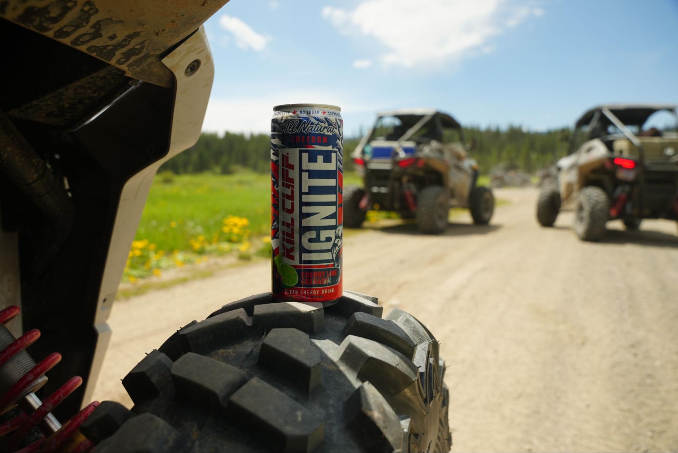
Does the kill cliff ignite can near column 307, row 201 surpass 0.083 m in width?
Answer: no
Which would measure longer end to end, the can lid or the kill cliff ignite can near column 307, row 201?
Answer: Between the can lid and the kill cliff ignite can near column 307, row 201, the physically larger object is the kill cliff ignite can.
Give me the range from the camera to the can lid.
Answer: The can lid has a depth from the camera of 0.465 m.
